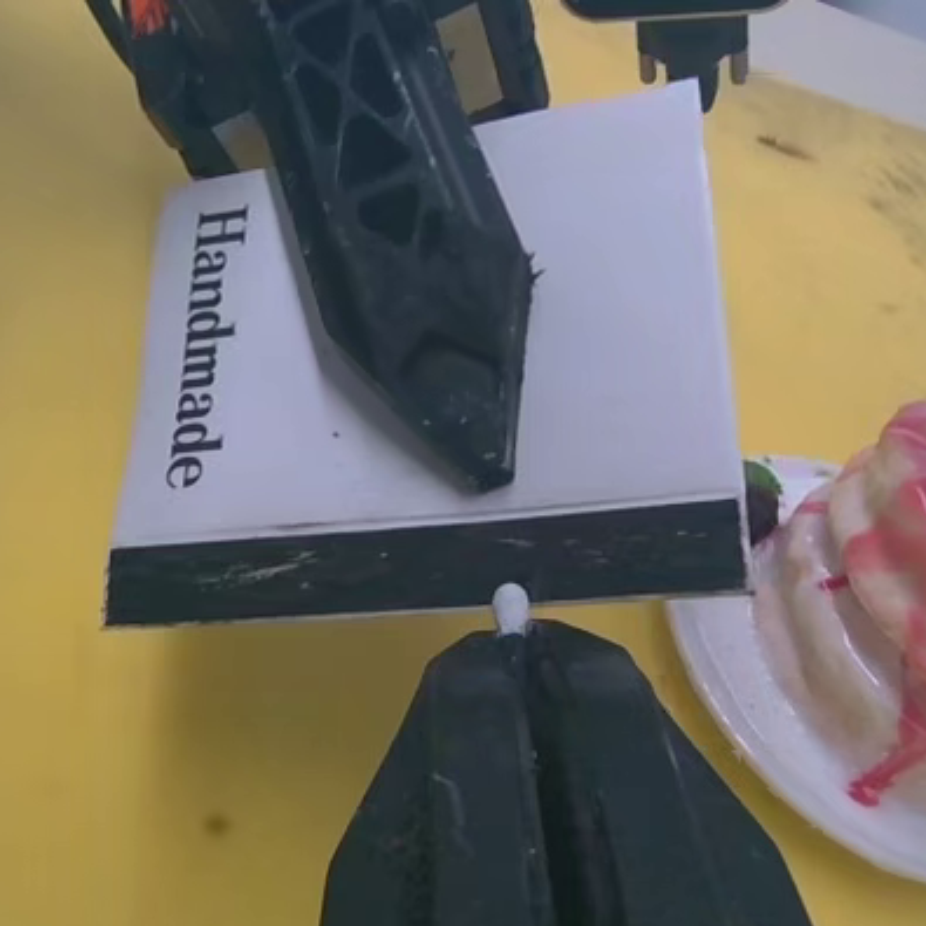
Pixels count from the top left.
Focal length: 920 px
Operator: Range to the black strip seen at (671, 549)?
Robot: 106 mm
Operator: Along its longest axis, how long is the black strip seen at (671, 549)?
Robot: 80 mm
